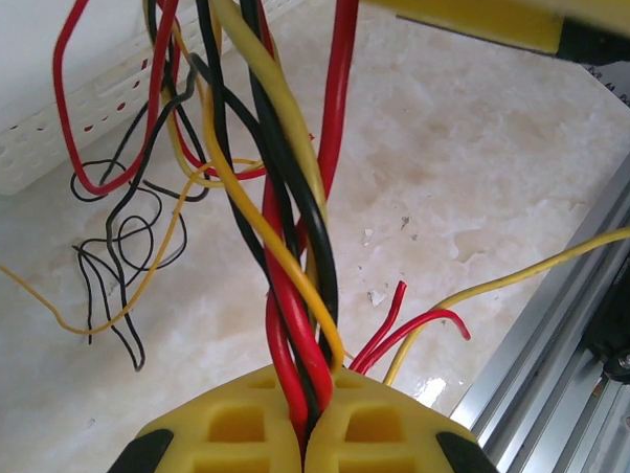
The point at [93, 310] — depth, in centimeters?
27.0 centimeters
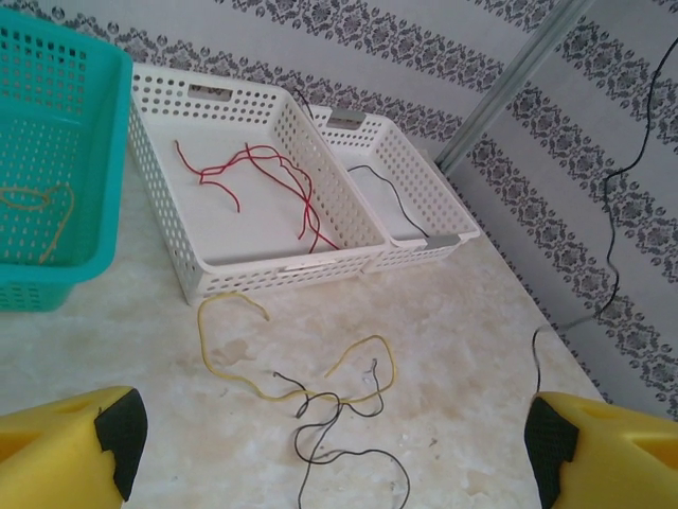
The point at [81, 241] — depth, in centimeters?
38.8 centimeters
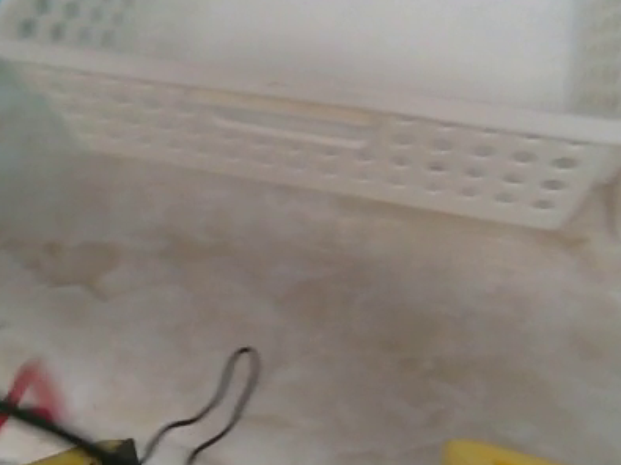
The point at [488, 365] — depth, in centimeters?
24.5 centimeters
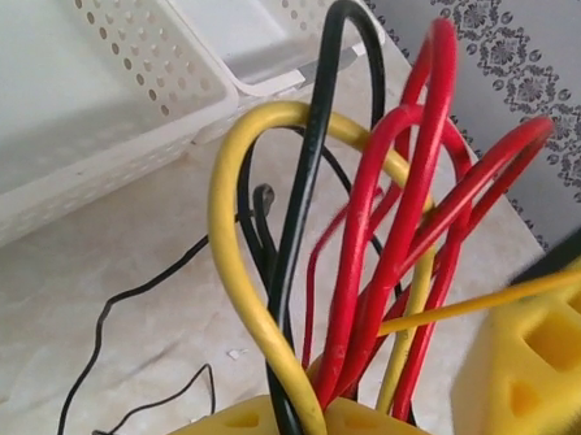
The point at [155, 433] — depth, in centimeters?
29.1 centimeters
